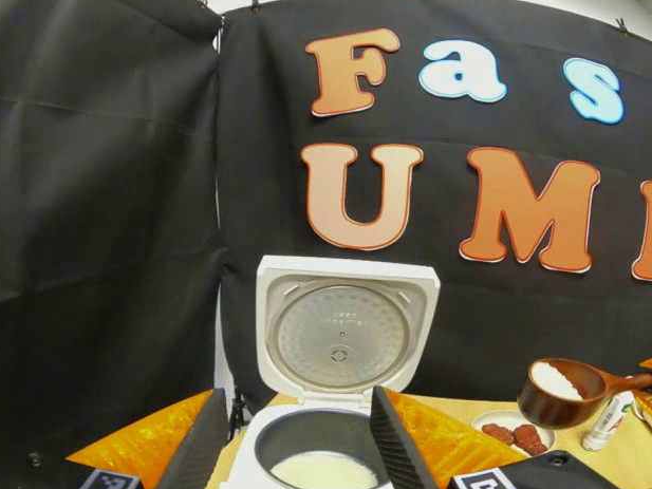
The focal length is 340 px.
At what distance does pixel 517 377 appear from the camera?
0.770 meters

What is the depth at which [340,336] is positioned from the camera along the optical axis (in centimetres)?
45.5

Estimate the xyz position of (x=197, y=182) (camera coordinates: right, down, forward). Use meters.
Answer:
(-0.388, -0.220, 0.960)

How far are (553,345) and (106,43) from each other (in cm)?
142.8

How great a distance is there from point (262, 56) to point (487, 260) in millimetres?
1023

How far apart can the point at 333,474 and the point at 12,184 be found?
2.533 ft

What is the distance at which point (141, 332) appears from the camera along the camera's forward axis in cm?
73.7

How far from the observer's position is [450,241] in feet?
2.690

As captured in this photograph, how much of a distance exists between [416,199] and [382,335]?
0.509 metres

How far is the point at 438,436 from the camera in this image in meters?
0.096

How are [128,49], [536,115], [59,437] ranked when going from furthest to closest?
[536,115]
[128,49]
[59,437]

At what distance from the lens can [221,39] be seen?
1.018m

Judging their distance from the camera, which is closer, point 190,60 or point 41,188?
point 41,188

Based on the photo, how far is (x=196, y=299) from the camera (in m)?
0.966

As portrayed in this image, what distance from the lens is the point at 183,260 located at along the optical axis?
2.978 ft

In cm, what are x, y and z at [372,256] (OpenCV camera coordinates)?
(12.6, 3.5, 90.8)

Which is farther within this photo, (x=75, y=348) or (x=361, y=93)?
(x=361, y=93)

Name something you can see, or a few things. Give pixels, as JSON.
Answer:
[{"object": "wooden spoon", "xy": [557, 393]}]
